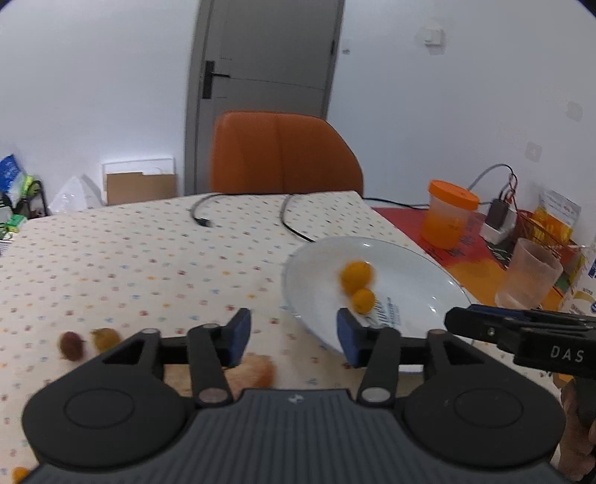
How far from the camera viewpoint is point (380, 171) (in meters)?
1.290

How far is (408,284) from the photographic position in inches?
12.72

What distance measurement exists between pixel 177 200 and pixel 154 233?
0.114 m

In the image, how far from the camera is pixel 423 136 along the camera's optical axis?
997 mm

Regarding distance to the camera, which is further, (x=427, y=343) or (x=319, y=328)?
(x=319, y=328)

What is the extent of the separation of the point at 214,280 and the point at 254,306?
60 mm

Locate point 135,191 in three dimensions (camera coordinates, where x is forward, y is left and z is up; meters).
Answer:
(1.413, 0.938, 0.331)

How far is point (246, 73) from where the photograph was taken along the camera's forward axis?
54.15 inches

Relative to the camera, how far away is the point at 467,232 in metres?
0.560

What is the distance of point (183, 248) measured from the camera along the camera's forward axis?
0.341 meters

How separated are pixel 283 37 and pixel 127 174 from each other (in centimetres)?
123.0

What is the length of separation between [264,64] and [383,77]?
706 millimetres

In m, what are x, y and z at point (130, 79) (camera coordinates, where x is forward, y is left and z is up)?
(1.141, 0.928, 0.953)

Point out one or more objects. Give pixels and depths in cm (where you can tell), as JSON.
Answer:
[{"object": "peach-coloured fruit", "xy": [257, 372], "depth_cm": 18.7}, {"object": "orange-lidded jar", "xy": [448, 216], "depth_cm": 43.1}, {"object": "white plate", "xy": [409, 268], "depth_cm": 33.2}, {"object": "reddish-brown fruit", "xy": [71, 344], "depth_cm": 16.5}, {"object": "frosted glass", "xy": [533, 275]}, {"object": "orange chair", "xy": [282, 156], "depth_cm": 70.2}]

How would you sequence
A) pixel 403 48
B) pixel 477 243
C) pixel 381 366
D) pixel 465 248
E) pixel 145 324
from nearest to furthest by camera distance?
pixel 381 366 → pixel 145 324 → pixel 465 248 → pixel 477 243 → pixel 403 48

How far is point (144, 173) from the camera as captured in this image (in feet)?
4.696

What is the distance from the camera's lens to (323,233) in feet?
1.397

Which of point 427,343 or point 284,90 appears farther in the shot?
point 284,90
